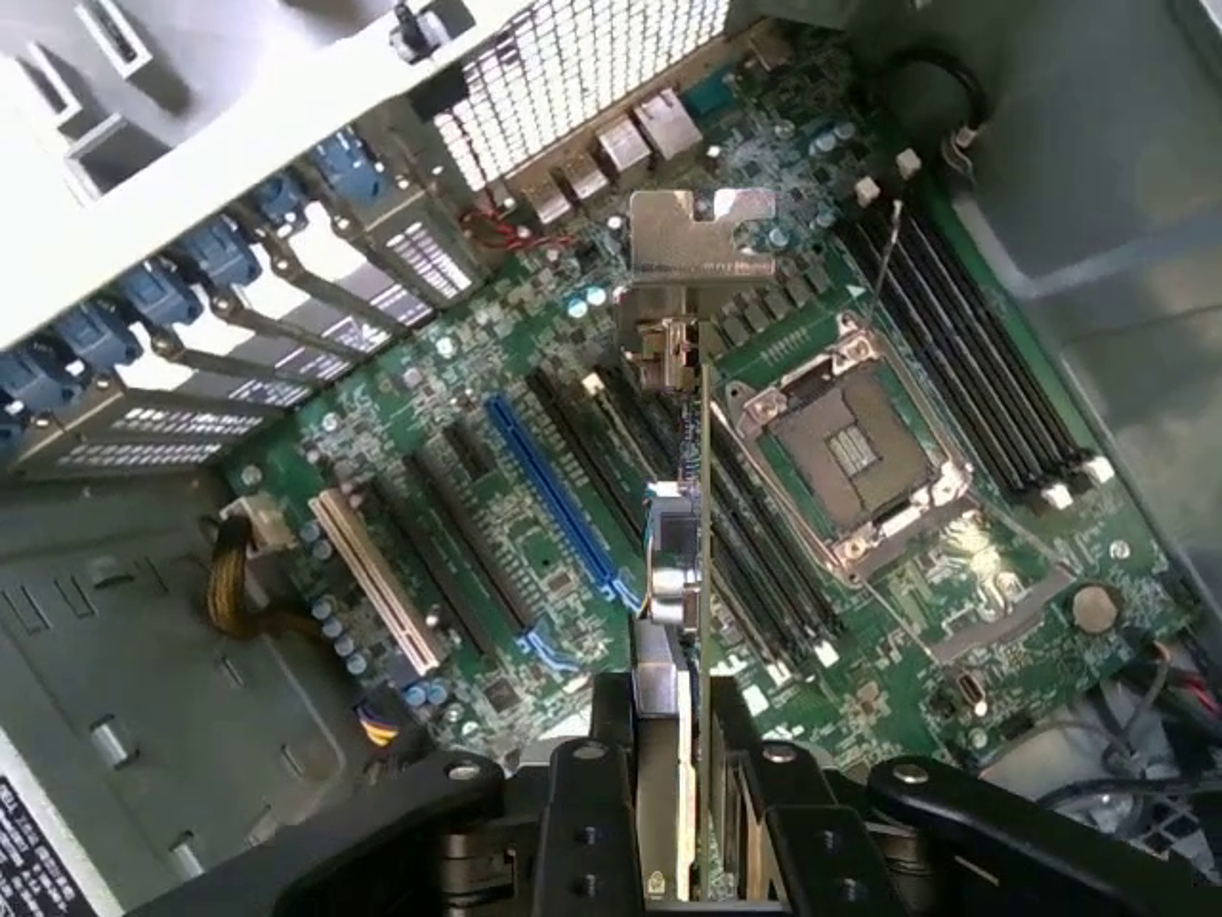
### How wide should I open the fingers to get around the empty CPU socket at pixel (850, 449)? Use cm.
approx. 7.6 cm

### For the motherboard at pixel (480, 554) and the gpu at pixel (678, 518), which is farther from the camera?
the motherboard

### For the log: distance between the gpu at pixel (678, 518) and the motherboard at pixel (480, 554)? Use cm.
approx. 17.6 cm

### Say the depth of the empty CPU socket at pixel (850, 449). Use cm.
approx. 31.6 cm

